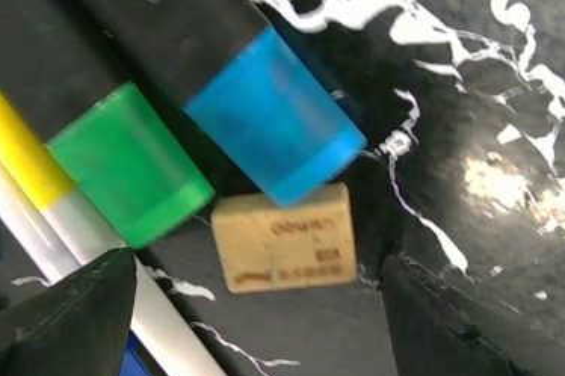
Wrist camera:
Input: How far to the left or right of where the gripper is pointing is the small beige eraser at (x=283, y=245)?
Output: Right by 0.6 cm
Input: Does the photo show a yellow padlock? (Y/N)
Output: N
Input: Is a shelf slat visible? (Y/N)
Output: N
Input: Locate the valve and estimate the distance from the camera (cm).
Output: Not found
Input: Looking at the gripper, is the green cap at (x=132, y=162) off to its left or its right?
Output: Left
